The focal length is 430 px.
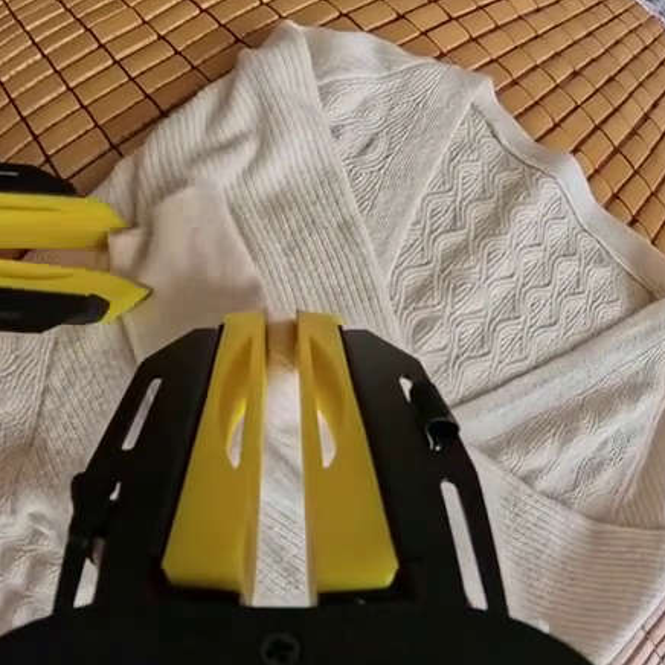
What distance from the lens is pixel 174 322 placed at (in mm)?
196

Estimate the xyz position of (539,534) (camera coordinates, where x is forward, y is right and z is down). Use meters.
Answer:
(0.231, 0.129, 0.123)

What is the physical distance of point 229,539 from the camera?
6.3 centimetres

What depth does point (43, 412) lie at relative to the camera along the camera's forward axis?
18.7 centimetres

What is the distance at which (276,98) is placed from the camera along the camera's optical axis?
8.68 inches

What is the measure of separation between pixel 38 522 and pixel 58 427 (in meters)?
0.05

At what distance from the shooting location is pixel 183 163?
0.21 metres

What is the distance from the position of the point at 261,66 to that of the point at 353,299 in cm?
14.5

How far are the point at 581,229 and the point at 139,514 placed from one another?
307mm

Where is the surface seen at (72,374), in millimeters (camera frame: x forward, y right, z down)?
(192, -132, 23)

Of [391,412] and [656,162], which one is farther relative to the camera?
[656,162]

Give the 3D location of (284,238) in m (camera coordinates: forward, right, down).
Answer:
(0.227, -0.026, -0.051)

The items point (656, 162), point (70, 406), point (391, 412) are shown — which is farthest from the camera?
point (656, 162)

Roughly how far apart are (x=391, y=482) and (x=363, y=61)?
26.1 cm

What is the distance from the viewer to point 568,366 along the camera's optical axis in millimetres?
252

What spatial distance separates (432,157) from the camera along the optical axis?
25.2 centimetres

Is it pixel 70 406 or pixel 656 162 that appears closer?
pixel 70 406

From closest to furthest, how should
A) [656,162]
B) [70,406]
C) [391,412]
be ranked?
[391,412]
[70,406]
[656,162]

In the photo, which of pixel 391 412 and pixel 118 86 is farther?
pixel 118 86

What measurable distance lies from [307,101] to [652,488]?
34.1cm

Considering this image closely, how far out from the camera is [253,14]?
0.852 feet

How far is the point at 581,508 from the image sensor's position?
240 mm

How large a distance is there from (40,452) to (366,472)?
19.4 centimetres
